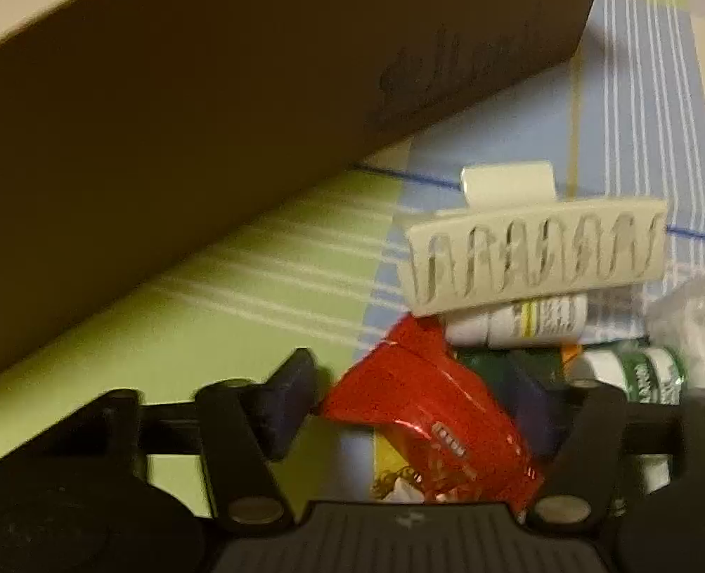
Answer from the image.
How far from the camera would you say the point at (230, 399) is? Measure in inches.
4.0in.

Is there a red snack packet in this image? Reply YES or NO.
YES.

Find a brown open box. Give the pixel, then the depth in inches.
(208, 95), 5.4in

